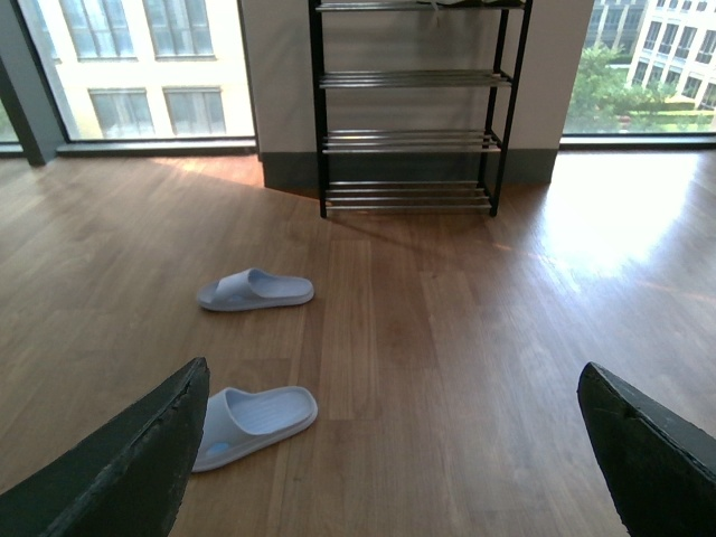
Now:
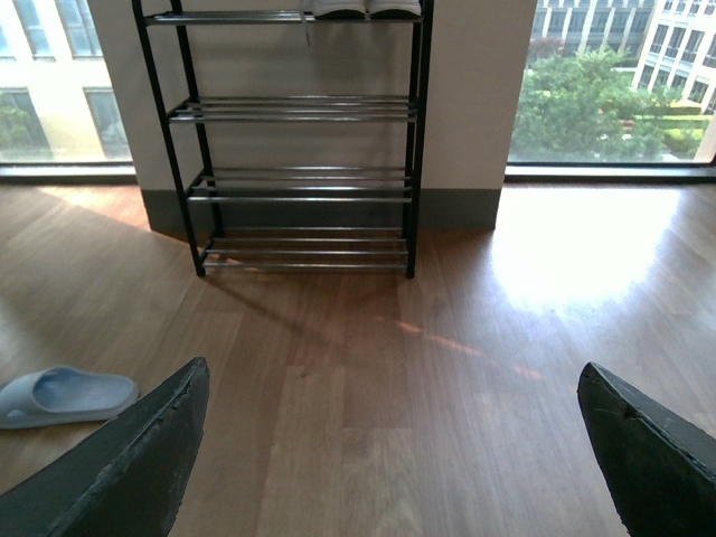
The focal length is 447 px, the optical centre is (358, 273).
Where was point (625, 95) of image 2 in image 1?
[621, 91]
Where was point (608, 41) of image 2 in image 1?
[602, 38]
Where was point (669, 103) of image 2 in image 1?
[664, 99]
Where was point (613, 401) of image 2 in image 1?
on the gripper
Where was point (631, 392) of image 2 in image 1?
on the gripper
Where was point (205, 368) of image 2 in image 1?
on the gripper
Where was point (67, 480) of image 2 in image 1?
on the gripper
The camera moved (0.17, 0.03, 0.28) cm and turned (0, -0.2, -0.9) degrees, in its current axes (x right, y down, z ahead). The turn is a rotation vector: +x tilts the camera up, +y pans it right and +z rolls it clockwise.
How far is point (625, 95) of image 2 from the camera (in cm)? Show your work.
Same point in image 1: (621, 91)
Lens distortion: small
Corrected for the turn = (621, 91) rotated by (0, 0.2, 0.9) degrees = (626, 95)
Disparity in x = 626 − 625 = 1 px, too small to triangulate
Estimated depth ≈ 142.8 cm
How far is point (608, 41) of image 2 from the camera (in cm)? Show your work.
Same point in image 1: (602, 38)
Lens distortion: small
Corrected for the turn = (602, 38) rotated by (0, 0.2, 0.9) degrees = (608, 41)
Disparity in x = 608 − 608 = 0 px, too small to triangulate
Estimated depth ≈ 134.8 cm
